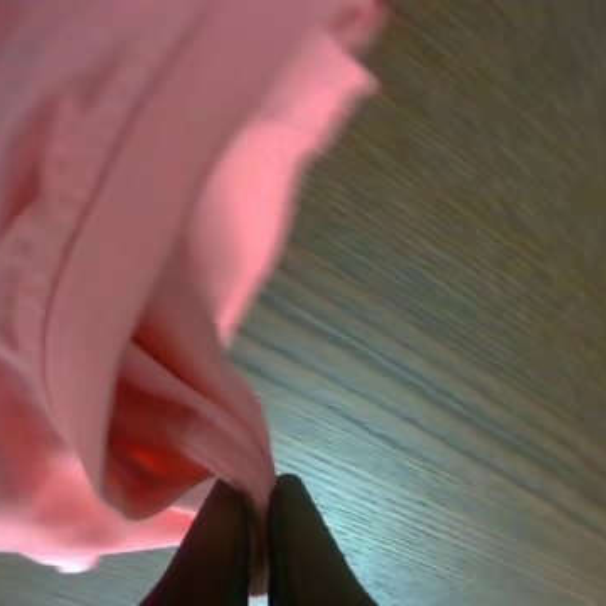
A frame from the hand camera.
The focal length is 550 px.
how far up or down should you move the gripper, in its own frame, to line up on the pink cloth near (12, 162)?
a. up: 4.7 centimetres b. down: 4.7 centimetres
a
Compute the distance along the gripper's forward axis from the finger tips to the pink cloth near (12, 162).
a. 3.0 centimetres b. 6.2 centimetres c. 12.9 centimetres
b
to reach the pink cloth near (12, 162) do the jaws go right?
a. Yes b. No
b
